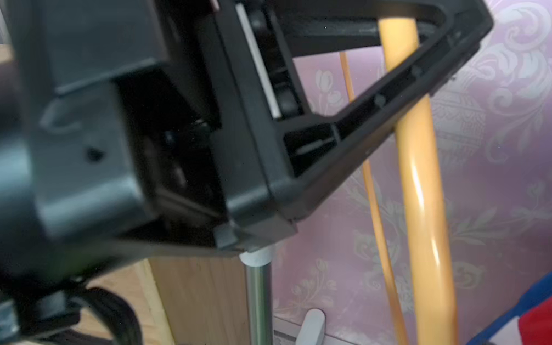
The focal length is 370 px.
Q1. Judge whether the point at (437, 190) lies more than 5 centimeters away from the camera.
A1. yes

